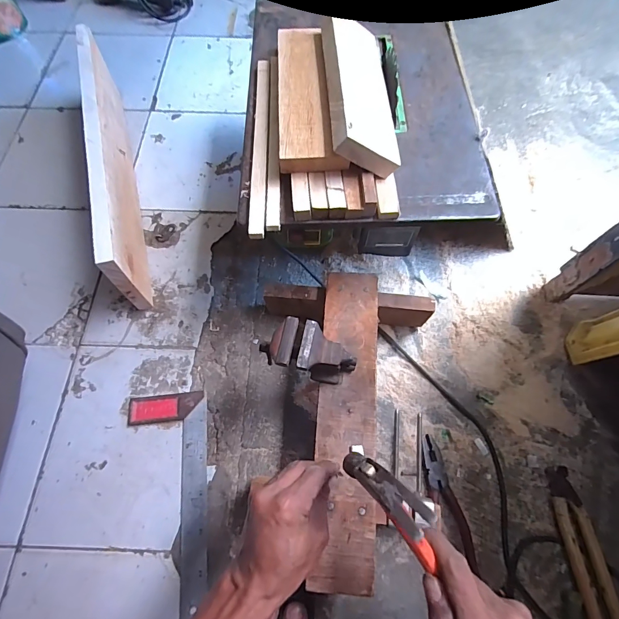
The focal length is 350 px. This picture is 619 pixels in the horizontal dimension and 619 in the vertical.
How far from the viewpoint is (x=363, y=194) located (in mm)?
432

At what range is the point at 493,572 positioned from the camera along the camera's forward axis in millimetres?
489

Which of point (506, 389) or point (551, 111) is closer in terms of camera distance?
point (506, 389)

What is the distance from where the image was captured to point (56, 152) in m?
0.83

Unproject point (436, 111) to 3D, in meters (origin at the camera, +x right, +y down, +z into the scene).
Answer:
(0.184, -0.287, 0.516)

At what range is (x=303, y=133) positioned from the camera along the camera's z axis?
1.469 feet

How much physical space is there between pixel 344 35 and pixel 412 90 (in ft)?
0.41

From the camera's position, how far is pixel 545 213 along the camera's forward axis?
72.9 cm

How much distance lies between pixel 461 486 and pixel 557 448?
0.554 feet

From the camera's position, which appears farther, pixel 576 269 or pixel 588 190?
pixel 588 190

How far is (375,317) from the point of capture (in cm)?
52.7

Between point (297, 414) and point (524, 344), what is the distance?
41.5cm

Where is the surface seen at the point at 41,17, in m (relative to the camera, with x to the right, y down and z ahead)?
(-0.769, -0.834, 1.008)

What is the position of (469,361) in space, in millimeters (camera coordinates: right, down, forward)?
(275, 89, 614)

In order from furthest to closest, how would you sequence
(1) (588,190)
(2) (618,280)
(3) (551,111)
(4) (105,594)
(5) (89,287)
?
(3) (551,111) → (1) (588,190) → (5) (89,287) → (2) (618,280) → (4) (105,594)

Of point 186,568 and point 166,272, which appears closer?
point 186,568

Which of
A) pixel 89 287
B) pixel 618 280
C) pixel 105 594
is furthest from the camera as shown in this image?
pixel 89 287

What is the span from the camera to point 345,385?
0.49 m

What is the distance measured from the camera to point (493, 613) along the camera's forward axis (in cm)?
26.8

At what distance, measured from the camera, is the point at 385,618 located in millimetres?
475

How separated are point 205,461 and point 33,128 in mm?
874

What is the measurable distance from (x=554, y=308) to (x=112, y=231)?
758mm

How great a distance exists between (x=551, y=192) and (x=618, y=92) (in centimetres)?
38.7
